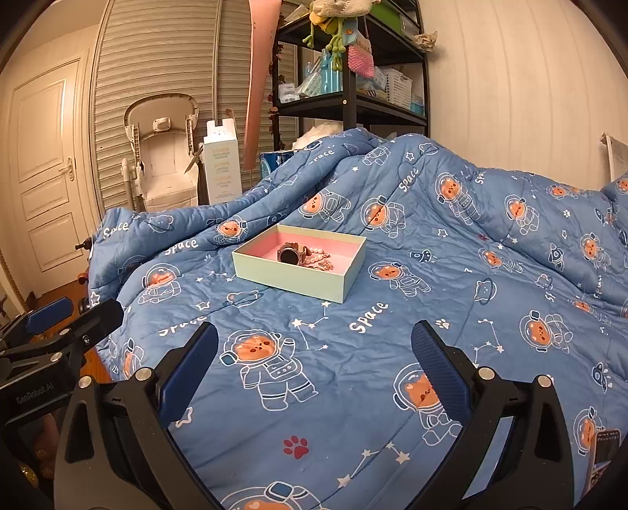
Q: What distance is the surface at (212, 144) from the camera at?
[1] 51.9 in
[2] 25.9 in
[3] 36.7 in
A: 2
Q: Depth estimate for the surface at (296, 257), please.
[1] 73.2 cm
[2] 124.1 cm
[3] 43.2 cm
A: 3
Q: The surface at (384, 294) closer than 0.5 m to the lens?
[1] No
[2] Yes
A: 2
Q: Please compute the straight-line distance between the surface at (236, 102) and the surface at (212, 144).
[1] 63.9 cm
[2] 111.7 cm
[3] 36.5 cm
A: 2
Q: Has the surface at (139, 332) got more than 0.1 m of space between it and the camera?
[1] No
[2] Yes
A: 2
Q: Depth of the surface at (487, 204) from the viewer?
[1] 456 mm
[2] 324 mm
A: 1
